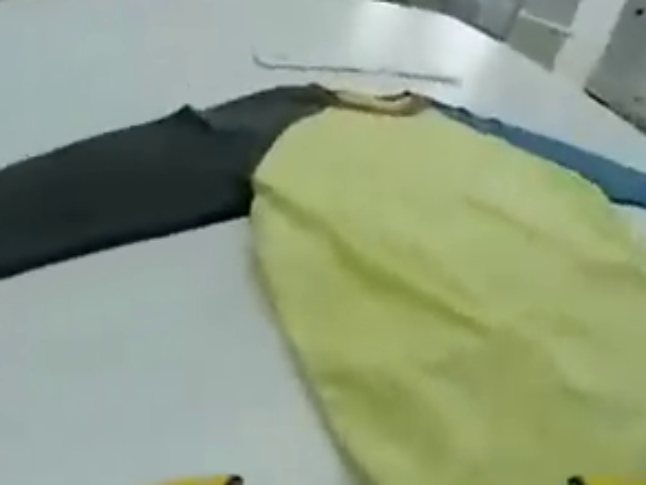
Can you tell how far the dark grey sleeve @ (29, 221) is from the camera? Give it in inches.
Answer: Approximately 9.5 inches.
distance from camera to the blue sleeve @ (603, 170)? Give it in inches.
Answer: Approximately 19.3 inches.
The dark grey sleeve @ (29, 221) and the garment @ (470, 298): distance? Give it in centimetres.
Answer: Approximately 26.7 centimetres.
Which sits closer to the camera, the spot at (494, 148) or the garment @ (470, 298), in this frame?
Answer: The garment @ (470, 298).
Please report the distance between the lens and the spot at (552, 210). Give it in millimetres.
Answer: Approximately 361 millimetres.
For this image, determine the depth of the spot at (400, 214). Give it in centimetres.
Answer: Approximately 30.3 centimetres.
